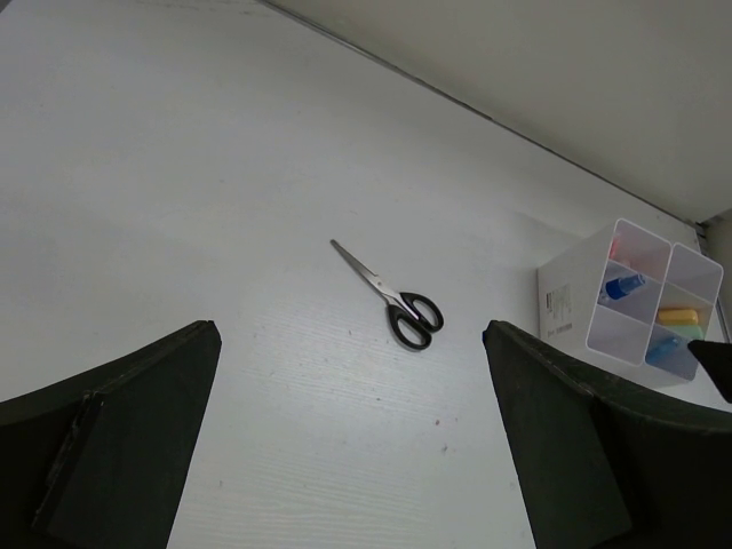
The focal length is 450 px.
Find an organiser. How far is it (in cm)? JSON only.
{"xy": [619, 336], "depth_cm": 56.0}
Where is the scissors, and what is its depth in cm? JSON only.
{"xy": [400, 302], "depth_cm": 49.9}
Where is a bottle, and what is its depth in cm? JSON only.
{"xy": [615, 288], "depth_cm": 51.6}
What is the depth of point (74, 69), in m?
0.445
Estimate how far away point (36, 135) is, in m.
0.402
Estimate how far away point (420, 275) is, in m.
0.532
